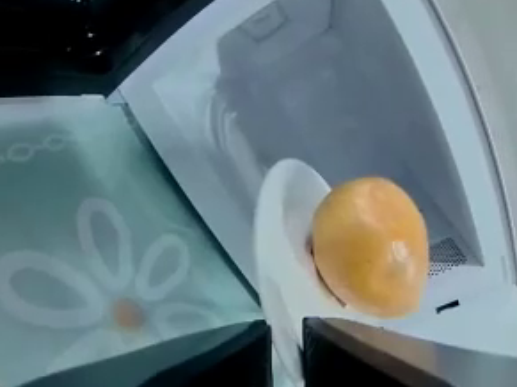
1. The food near x=370, y=231: how wide?
Options: 3 centimeters | 5 centimeters
5 centimeters
